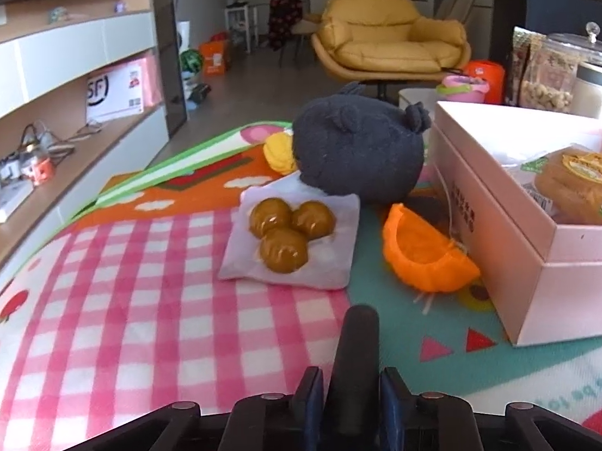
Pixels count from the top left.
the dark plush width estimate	85mm
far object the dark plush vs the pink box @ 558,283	the dark plush
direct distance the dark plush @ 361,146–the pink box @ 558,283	134mm
